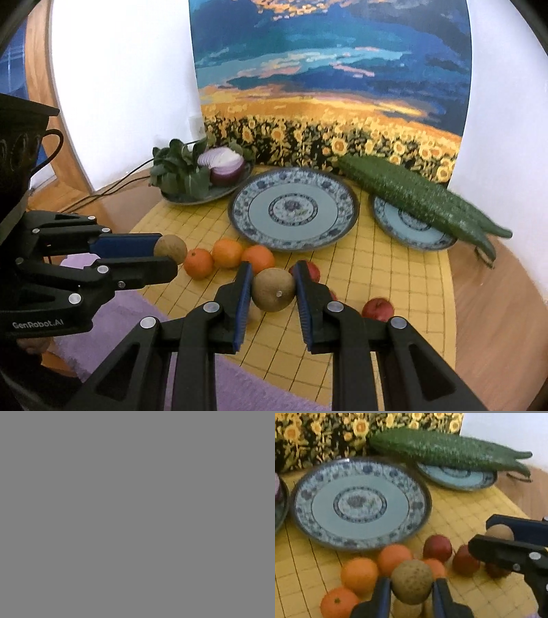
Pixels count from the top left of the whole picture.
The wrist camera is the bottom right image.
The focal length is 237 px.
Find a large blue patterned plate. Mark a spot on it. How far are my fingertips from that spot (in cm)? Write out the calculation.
Where the fingertips would meet: at (407, 585), depth ≈ 13.1 cm
Large blue patterned plate: at (419, 508), depth ≈ 29.2 cm
Ahead = object depth − fingertip depth = 29.2 − 13.1 = 16.1 cm
Right of the fingertips ≈ 1.4 cm
Down from the fingertips ≈ -5.5 cm
Distance = √(ahead² + right² + down²) = √(16.1² + 1.4² + (-5.5)²) = 17.1 cm
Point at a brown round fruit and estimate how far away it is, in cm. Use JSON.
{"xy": [412, 582], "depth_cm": 11.5}
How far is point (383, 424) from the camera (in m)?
0.365
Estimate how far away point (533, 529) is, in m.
0.154
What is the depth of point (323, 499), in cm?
28.8
